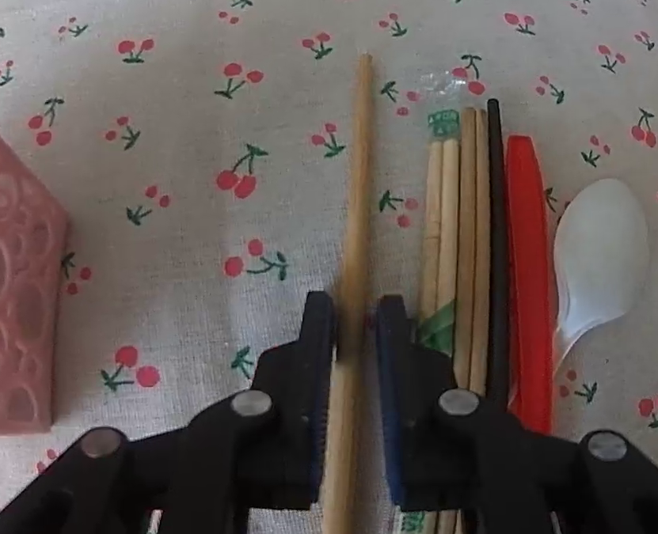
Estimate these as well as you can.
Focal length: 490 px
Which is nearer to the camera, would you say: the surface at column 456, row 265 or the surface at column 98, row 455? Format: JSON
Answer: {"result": "surface at column 98, row 455"}
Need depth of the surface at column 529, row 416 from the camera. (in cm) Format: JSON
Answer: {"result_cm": 11.9}
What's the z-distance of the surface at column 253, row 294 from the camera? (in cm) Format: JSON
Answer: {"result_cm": 13.1}
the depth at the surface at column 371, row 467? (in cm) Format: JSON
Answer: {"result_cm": 12.1}
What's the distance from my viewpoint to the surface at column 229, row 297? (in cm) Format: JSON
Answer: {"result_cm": 13.1}
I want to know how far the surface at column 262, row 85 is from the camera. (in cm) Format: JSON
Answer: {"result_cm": 14.9}
